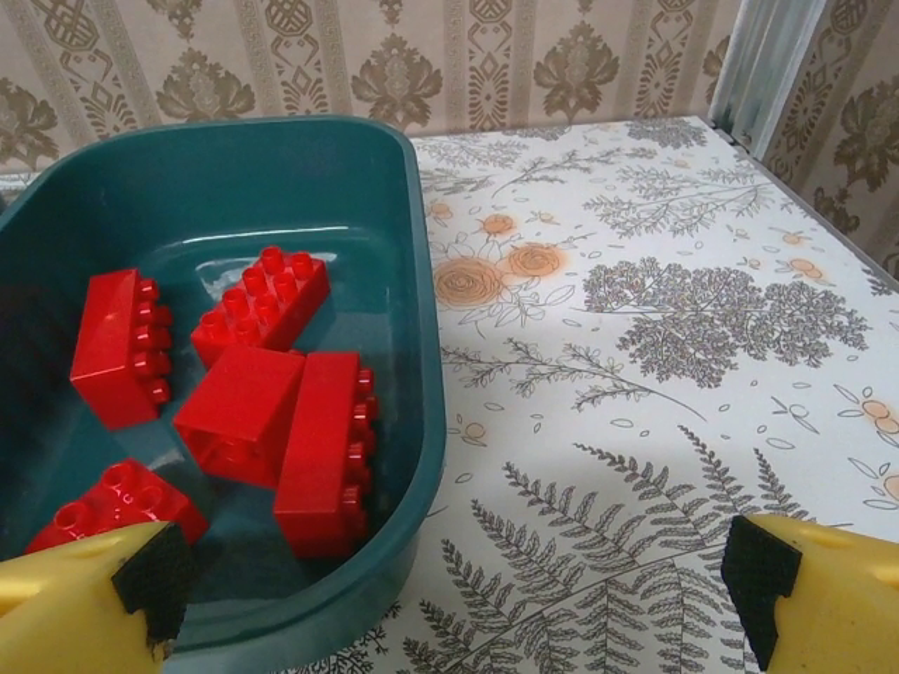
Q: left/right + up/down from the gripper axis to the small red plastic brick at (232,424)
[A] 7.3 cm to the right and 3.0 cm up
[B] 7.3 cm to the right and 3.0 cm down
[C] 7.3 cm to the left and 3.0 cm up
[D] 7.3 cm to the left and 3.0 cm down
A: D
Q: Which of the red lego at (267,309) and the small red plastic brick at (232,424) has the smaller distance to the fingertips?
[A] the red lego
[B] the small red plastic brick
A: B
